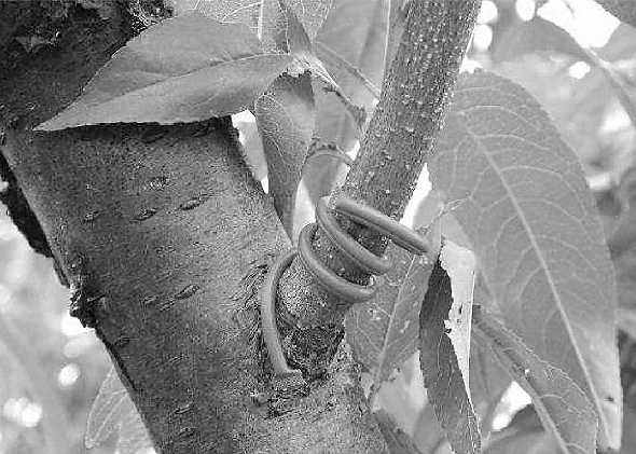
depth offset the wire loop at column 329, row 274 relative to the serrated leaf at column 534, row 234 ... -11 cm
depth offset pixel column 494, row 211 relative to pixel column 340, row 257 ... 11 cm
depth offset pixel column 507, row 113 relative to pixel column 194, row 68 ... 10 cm
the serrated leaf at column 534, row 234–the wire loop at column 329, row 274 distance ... 13 cm
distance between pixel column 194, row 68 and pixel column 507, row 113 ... 12 cm
